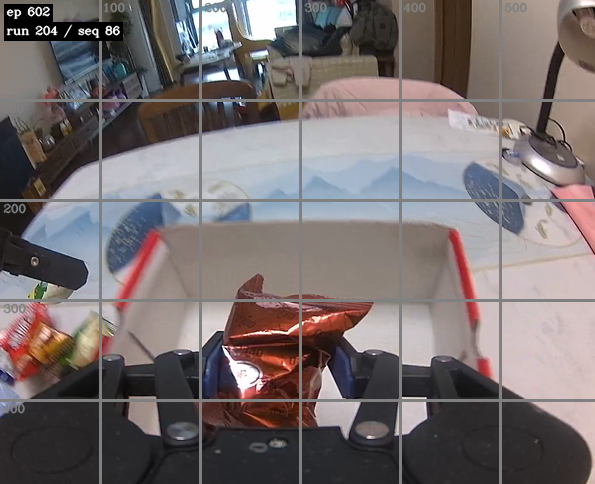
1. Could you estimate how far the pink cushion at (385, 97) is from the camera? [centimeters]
It's about 77.4 cm away.
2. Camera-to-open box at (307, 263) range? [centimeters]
I'd estimate 30.2 cm.
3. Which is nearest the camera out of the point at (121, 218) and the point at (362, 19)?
The point at (121, 218) sits closer.
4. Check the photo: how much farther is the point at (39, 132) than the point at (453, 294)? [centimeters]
The point at (39, 132) is farther by 191.7 cm.
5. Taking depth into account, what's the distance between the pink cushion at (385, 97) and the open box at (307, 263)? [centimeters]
Roughly 66.2 cm.
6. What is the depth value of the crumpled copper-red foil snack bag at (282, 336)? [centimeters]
11.7 cm, roughly.
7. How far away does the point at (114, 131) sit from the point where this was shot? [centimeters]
About 309.0 cm from the camera.
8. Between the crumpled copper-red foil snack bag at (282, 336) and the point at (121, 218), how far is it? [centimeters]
Roughly 50.3 cm.
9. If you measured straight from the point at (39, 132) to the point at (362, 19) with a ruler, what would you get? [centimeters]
approx 288.4 cm
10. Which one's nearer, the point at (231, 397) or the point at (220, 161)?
The point at (231, 397).
